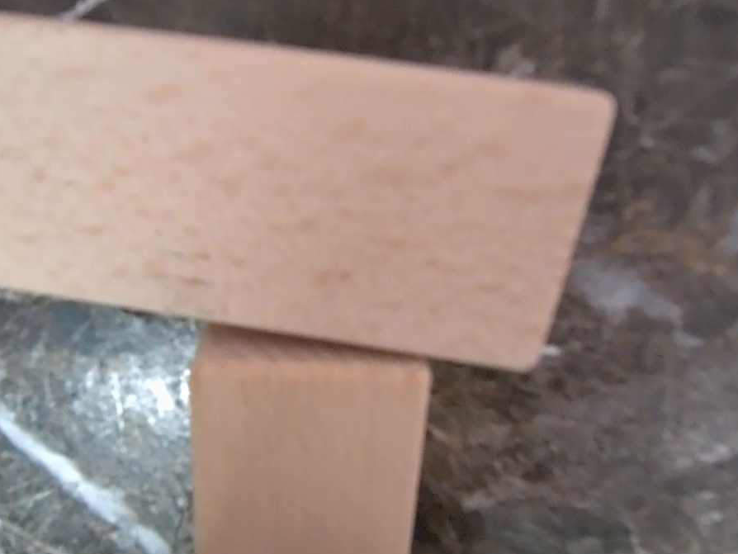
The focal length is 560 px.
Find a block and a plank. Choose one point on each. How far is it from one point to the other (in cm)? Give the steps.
Block: at (309, 417), depth ≈ 6.8 cm
Plank: at (286, 190), depth ≈ 6.1 cm
Offset in the image plane ≈ 2.5 cm
Depth offset = 6.8 - 6.1 = 0.7 cm
Distance = sqrt(offset in the image plane^2 + depth offset^2) = sqrt(2.5^2 + 0.7^2) = 2.6 cm
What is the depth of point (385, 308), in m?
0.065
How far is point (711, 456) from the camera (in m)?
0.082
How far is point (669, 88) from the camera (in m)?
0.066
